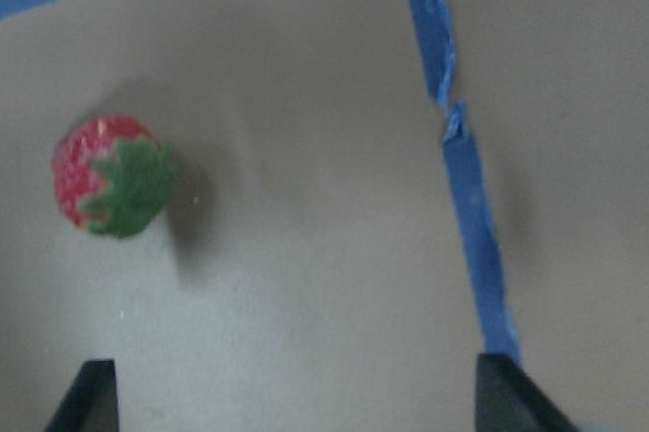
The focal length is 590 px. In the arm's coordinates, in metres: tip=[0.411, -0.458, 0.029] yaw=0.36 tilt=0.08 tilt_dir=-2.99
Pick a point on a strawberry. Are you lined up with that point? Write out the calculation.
Strawberry: pixel (113, 172)
Where the gripper would land: (293, 328)
Offset right in the picture ≈ -0.053 m
Offset up in the picture ≈ 0.053 m
Picture right, in the arm's axes = (cos(yaw), sin(yaw)) = (cos(0.36), sin(0.36)) = (0.936, 0.352)
Picture up, in the arm's axes = (-sin(yaw), cos(yaw)) = (-0.352, 0.936)
Move = offset right · picture right + offset up · picture up = -0.053 · (0.936, 0.352) + 0.053 · (-0.352, 0.936) = (-0.068, 0.031) m
Target = tip + move = (0.411, -0.458) + (-0.068, 0.031) = (0.343, -0.427) m
Length of the move = √((-0.068)² + 0.031²) = 0.075 m
Lined up (within 0.02 m)? 0.075 ≥ 0.02, so no
